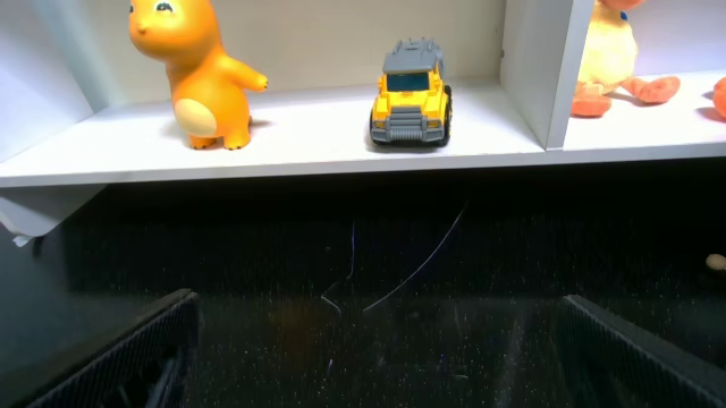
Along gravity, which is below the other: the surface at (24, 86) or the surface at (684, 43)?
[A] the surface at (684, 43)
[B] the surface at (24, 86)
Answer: [A]
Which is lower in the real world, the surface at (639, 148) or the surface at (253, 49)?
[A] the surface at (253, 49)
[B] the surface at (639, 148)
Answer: [B]
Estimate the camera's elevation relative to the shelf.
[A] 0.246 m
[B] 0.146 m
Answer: [B]
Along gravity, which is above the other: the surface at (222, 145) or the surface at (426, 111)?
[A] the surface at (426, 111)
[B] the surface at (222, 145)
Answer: [A]
